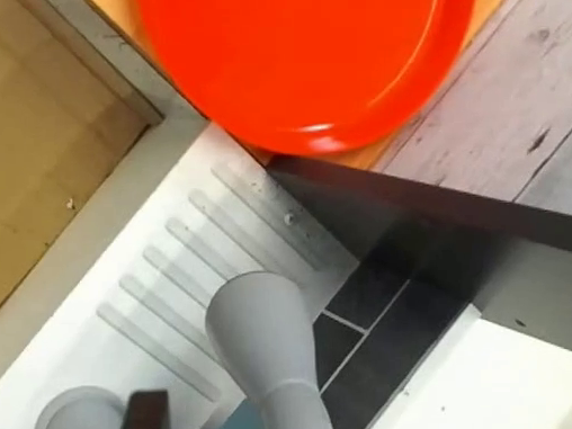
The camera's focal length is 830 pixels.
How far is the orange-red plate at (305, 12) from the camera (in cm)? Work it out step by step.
Physical size ≈ 16.4 cm
Edges: (149, 36), (464, 36)
Size in the image = 464 − 149 = 315 px
Distance = focal length × physical size / size in the image = 830 × 16.4 / 315 = 43.2 cm
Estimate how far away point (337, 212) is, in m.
0.40
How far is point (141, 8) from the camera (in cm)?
38.1
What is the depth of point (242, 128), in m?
0.41
